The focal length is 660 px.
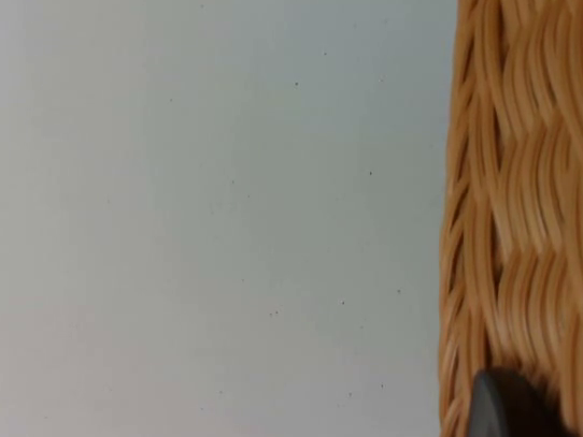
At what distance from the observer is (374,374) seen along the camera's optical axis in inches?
11.37

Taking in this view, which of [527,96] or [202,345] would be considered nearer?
[527,96]

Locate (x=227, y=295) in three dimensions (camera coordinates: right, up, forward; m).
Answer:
(-0.028, -0.034, 0.290)

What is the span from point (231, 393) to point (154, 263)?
0.07 metres

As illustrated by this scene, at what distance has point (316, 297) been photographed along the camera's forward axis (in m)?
0.29

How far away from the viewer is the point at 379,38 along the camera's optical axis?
293 millimetres

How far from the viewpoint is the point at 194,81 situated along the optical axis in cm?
30.6

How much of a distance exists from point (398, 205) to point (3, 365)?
0.570ft

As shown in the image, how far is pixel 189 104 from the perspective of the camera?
0.995ft

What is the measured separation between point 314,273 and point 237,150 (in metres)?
0.07

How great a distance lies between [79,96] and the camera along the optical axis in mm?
292

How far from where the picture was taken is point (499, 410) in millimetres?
98

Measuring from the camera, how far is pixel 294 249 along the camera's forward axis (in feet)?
0.97

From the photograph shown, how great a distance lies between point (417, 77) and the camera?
0.29 meters

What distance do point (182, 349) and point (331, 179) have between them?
0.322ft

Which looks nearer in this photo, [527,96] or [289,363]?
[527,96]

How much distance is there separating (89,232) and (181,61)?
3.52 inches

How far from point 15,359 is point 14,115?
0.10m

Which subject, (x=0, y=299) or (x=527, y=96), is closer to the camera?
(x=527, y=96)

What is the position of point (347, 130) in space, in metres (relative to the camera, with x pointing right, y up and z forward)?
(0.025, 0.039, 0.293)

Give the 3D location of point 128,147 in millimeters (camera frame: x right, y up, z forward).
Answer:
(-72, 31, 293)
